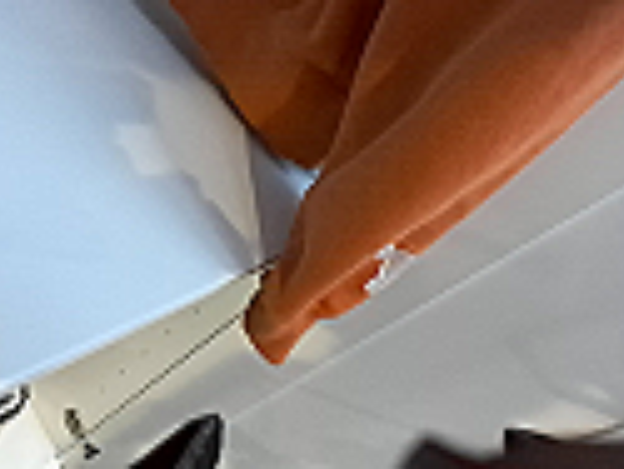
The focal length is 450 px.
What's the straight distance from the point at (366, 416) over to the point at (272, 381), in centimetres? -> 12.7 cm
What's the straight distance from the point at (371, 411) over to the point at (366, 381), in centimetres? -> 4.0 cm
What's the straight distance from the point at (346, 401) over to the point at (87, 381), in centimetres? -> 44.9 cm
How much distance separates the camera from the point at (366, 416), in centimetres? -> 54.1 cm
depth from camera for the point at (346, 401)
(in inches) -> 21.5 in
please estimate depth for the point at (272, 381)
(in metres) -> 0.578 m
